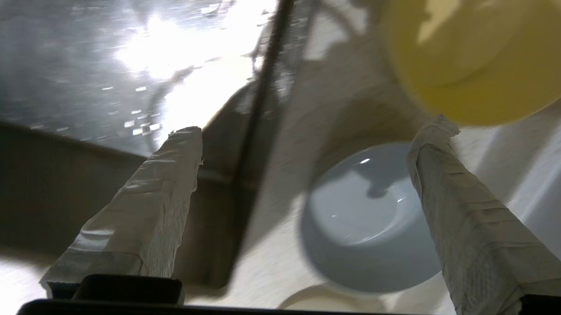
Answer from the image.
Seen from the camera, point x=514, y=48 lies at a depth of twenty-one centimetres.
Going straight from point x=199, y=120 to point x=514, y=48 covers thirty-seven centimetres.
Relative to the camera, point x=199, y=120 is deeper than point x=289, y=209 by nineteen centimetres.
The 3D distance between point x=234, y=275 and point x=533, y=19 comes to thirty-one centimetres.
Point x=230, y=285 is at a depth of twenty-eight centimetres.
